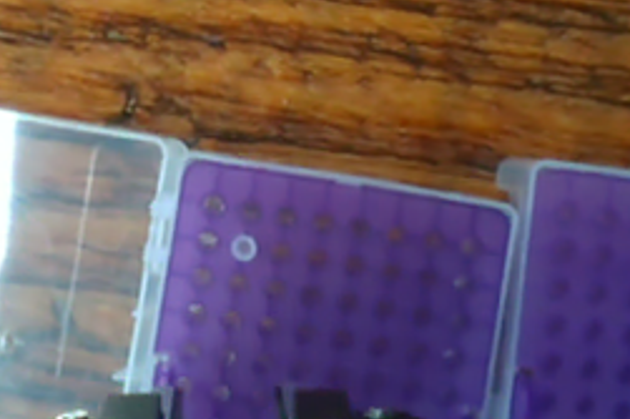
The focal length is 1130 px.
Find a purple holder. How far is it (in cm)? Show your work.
Position in the image: (335, 277)
Edge pixels: (163, 298), (497, 337)
Size in pixels = √((497 − 163)² + (337 − 298)²) = 336 px
True size ≈ 8.0 cm
Distance from the camera = focal length × true size / size in pixels = 1130 × 8.0 / 336 = 26.9 cm
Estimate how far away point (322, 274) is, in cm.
27.1
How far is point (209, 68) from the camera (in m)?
0.316
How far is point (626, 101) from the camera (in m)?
0.312
